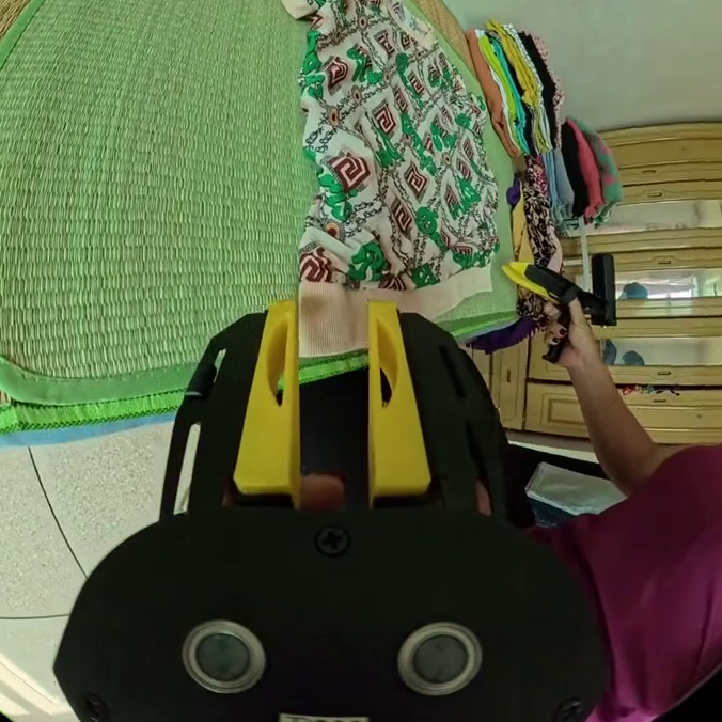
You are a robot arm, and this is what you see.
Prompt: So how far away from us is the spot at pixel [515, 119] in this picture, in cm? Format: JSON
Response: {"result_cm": 74.8}

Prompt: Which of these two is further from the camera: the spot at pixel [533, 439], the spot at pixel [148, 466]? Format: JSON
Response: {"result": "spot at pixel [533, 439]"}

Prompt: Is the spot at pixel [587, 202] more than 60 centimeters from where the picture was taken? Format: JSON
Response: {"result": true}

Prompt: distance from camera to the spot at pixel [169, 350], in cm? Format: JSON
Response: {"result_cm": 17.9}

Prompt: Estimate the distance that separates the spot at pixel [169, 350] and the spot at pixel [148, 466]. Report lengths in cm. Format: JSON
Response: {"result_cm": 82.2}

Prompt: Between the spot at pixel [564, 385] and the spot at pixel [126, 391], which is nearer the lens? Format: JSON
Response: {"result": "spot at pixel [126, 391]"}

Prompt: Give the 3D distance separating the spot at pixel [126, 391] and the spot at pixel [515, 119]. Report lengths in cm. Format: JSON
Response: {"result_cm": 125.0}

